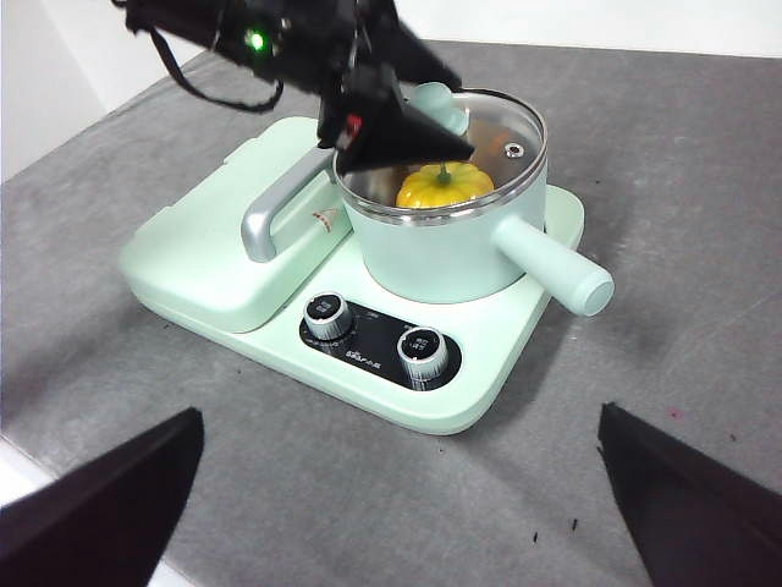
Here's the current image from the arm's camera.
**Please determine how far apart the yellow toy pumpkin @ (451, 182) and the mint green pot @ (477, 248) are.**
67 millimeters

